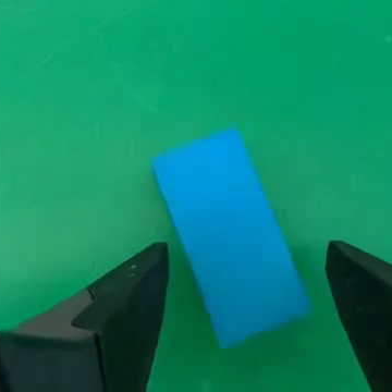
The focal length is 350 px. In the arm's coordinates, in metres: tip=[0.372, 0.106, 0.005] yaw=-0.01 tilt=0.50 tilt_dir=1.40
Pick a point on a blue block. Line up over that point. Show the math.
Blue block: pixel (231, 233)
Where the gripper would land: (245, 261)
Offset right in the picture ≈ -0.005 m
Offset up in the picture ≈ 0.008 m
Picture right, in the arm's axes = (cos(yaw), sin(yaw)) = (cos(-0.01), sin(-0.01)) = (1.000, -0.010)
Picture up, in the arm's axes = (-sin(yaw), cos(yaw)) = (0.010, 1.000)
Move = offset right · picture right + offset up · picture up = -0.005 · (1.000, -0.010) + 0.008 · (0.010, 1.000) = (-0.005, 0.008) m
Goal = tip + move = (0.372, 0.106) + (-0.005, 0.008) = (0.367, 0.114) m
Length of the move = √((-0.005)² + 0.008²) = 0.009 m
Already lined up (within 0.02 m)? 0.009 < 0.02, so yes
